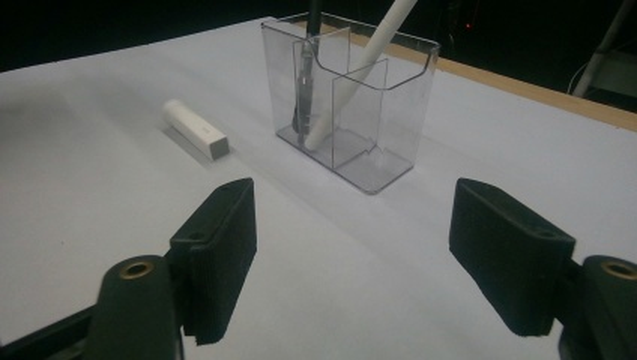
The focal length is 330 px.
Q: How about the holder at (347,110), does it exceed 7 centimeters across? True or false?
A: true
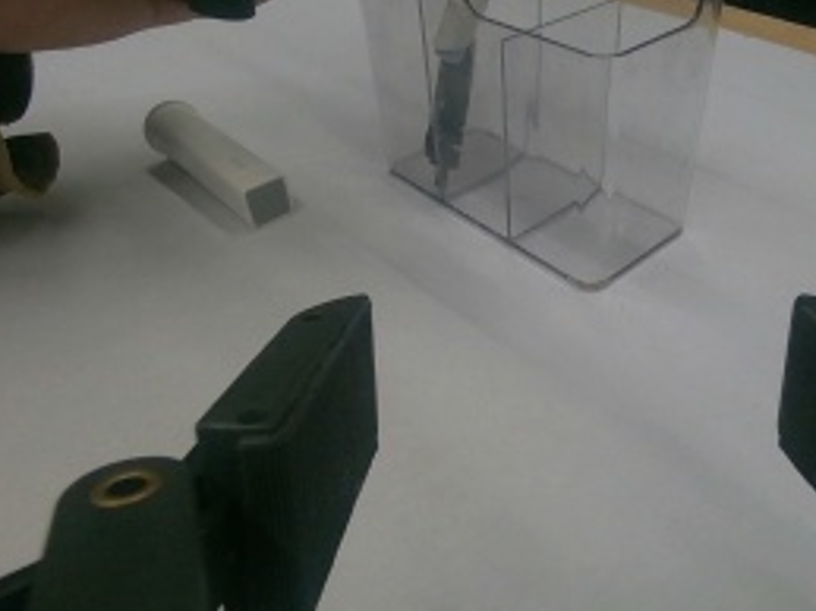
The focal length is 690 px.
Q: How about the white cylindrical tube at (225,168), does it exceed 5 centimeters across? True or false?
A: false
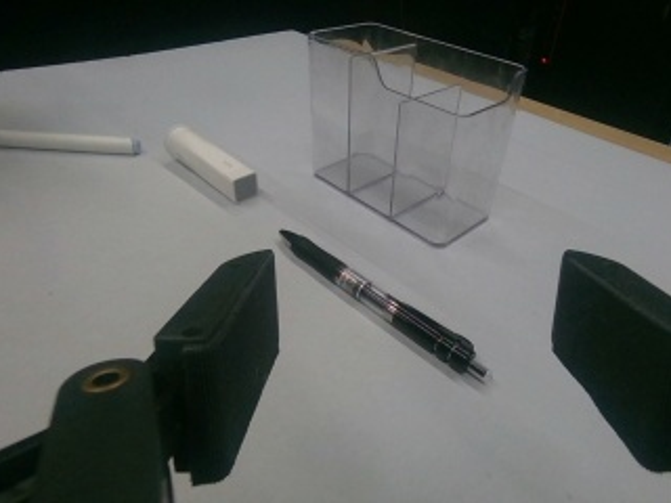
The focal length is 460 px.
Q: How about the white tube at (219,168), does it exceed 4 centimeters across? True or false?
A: false
